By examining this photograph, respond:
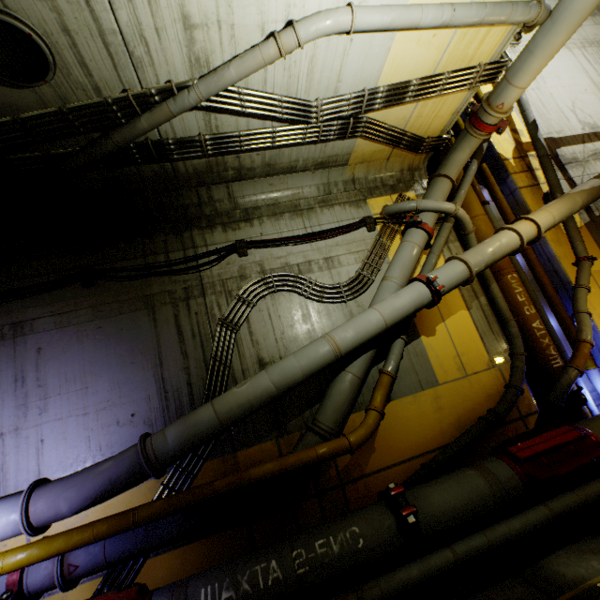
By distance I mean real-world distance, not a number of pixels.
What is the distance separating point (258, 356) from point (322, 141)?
4.41m

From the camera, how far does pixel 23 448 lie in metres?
4.86

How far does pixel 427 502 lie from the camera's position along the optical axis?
14.0 feet

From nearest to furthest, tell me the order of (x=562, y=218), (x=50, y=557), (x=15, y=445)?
1. (x=50, y=557)
2. (x=15, y=445)
3. (x=562, y=218)

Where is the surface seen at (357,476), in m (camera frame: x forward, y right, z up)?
(5.34, 1.03, -3.15)

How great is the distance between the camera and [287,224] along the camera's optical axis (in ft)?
22.2

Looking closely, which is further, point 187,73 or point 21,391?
point 21,391

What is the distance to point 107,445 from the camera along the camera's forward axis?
5.02 meters

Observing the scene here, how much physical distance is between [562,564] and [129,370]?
663 centimetres

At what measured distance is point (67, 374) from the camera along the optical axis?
528 cm

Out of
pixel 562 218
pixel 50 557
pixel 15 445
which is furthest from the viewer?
pixel 562 218

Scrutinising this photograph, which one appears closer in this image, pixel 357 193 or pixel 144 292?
pixel 144 292

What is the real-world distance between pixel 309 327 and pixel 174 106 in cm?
428

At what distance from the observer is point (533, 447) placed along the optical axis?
477cm

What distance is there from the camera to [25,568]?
12.8 feet

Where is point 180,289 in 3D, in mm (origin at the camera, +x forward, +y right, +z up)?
(6004, -2392, 216)

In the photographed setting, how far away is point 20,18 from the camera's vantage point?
3.19 meters

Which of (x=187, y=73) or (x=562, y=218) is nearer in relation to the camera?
(x=187, y=73)

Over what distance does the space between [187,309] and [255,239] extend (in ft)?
6.79

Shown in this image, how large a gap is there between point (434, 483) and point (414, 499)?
0.45m

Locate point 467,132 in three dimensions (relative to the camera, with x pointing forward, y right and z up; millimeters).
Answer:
(6512, 3632, 3632)

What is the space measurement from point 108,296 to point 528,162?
434 inches

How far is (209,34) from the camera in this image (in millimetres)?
3822
